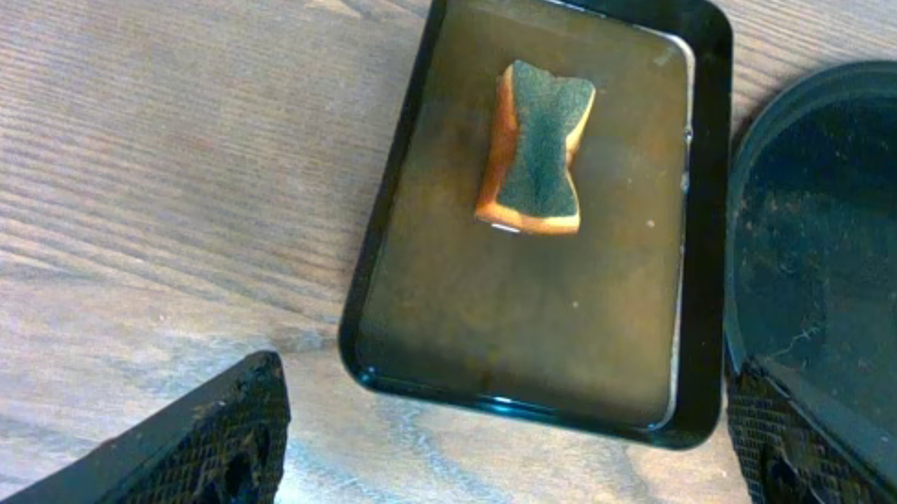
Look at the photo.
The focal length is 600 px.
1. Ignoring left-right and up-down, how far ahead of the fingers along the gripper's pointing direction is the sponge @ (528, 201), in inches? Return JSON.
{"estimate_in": 8.1}
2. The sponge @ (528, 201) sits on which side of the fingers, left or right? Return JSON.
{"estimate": "right"}
